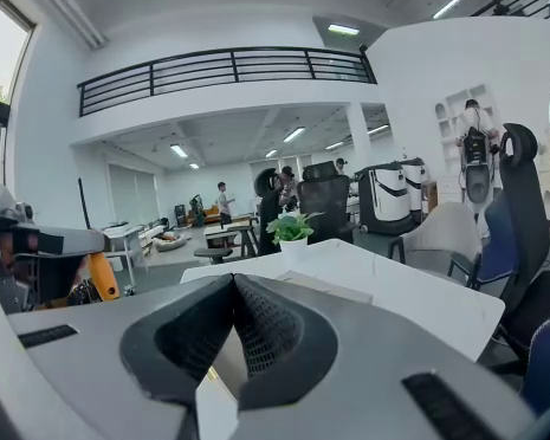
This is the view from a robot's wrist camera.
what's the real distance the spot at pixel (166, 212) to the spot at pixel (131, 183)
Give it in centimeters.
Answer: My estimate is 195.0 centimeters.
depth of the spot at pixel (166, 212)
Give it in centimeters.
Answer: Roughly 589.2 centimeters from the viewpoint.
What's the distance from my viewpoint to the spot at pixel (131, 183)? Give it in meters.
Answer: The depth is 4.099 meters.
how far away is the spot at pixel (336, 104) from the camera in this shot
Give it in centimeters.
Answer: About 293.9 centimeters.
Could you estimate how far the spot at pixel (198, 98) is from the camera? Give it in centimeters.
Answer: I'd estimate 217.0 centimeters.
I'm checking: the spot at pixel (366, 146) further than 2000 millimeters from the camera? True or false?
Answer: True.
